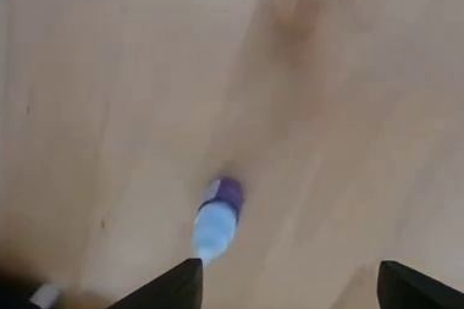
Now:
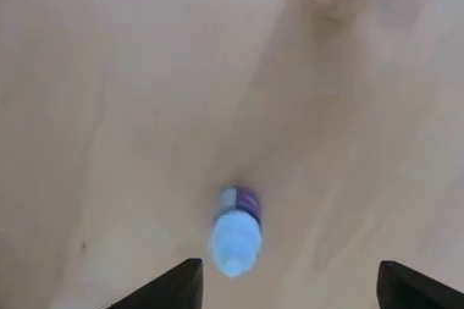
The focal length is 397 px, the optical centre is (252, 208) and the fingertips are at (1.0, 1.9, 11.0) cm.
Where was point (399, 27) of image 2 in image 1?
[358, 38]
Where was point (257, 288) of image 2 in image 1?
[244, 261]
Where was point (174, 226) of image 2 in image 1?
[173, 208]
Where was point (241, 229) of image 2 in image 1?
[218, 218]
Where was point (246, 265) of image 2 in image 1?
[220, 250]
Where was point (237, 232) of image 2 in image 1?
[215, 221]
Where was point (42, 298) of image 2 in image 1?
[75, 265]
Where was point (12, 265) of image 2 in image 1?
[51, 240]
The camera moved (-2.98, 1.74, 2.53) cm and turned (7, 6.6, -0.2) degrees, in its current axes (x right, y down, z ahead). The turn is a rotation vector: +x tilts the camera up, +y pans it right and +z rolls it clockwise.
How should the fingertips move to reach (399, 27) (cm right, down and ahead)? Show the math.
In image 1: (358, 38)
Lens distortion: small
Without the rotation = (358, 38) rotated by (-7, -6.6, 0.2) degrees = (307, 96)
Parallax in x = 307 - 399 = -92 px
Pixels from centre = 307 - 252 = 55 px
Depth = (focal length · move right - pixels from centre · move ahead) / parallax = (397 · (-2.98) - 55 · 2.53) / (-92) = (-1183.06 - 139.15) / (-92) = -1322.21 / (-92) = 14.4 cm
Right of the camera = (x - centre x) · depth / focal length = (399 - 252) · 14.4 / 397 = 5.3 cm
Down from the camera = (y - centre y) · depth / focal length = (27 - 208) · 14.4 / 397 = -6.6 cm
From the fingertips = (right, down, depth) - fingertips = (5.3, -6.6, 14.4) - (1.0, 1.9, 11.0) = (4.3, -8.5, 3.4) cm
If I closed now, would that point be between the fingertips? no
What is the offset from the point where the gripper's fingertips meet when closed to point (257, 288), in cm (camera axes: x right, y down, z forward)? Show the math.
In image 1: (244, 261)
Lens distortion: small
Without the rotation = (244, 261) rotated by (-7, -6.6, 0.2) degrees = (197, 312)
Parallax in x = 197 - 257 = -60 px
Pixels from centre = 197 - 252 = -55 px
Depth = (focal length · move right - pixels from centre · move ahead) / parallax = (397 · (-2.98) - (-55) · 2.53) / (-60) = (-1183.06 - (-139.15)) / (-60) = -1043.91 / (-60) = 17.4 cm
Right of the camera = (x - centre x) · depth / focal length = (257 - 252) · 17.4 / 397 = 0.2 cm
Down from the camera = (y - centre y) · depth / focal length = (288 - 208) · 17.4 / 397 = 3.5 cm
From the fingertips = (right, down, depth) - fingertips = (0.2, 3.5, 17.4) - (1.0, 1.9, 11.0) = (-0.8, 1.6, 6.4) cm
If I closed now, would that point be between the fingertips? no
